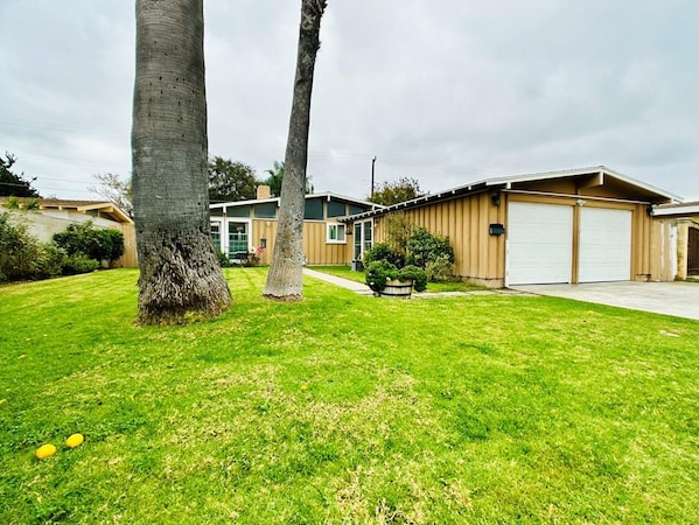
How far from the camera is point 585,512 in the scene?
140cm

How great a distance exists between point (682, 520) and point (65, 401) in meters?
3.43

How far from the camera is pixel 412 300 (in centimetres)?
633

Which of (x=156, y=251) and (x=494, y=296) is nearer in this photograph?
(x=156, y=251)

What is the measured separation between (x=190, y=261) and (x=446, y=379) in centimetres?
309

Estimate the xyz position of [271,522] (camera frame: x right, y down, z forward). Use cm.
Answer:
(-32, 105, 131)

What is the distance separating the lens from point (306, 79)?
492cm

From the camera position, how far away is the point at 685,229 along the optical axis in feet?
37.4

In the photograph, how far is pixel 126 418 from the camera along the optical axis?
200 cm

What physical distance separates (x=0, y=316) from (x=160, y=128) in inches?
138

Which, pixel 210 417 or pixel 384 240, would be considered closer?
pixel 210 417

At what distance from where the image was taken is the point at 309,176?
32.4m

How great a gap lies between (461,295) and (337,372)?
508 centimetres

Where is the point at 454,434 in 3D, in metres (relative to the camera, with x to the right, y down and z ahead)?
(0.63, 1.03, 1.92)

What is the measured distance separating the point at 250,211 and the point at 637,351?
49.7 feet

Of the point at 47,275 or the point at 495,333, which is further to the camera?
the point at 47,275

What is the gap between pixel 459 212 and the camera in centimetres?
964

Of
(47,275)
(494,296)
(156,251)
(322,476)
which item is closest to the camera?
(322,476)

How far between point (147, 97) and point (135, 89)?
0.21 m

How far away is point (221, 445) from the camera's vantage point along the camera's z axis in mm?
1774

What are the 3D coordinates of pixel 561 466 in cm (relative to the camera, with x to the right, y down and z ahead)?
(111, 106, 167)

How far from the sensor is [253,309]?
441 centimetres

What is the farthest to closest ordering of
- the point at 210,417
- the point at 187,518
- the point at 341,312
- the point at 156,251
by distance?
the point at 341,312 > the point at 156,251 > the point at 210,417 > the point at 187,518
